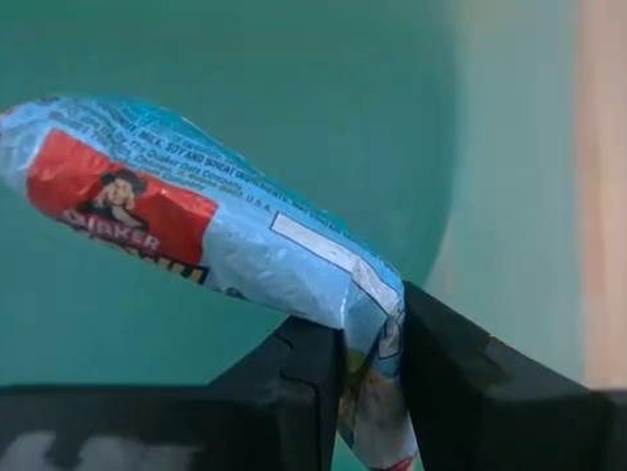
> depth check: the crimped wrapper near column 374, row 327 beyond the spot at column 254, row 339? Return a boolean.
false
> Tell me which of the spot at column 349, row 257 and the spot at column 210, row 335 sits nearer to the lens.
the spot at column 349, row 257
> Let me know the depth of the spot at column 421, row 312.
about 8.4 centimetres
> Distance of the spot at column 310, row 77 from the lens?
about 17.4 centimetres
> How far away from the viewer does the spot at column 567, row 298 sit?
about 19.0 centimetres
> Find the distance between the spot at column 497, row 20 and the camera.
about 18.9 centimetres
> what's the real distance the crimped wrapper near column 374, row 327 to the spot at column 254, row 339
about 9.9 centimetres
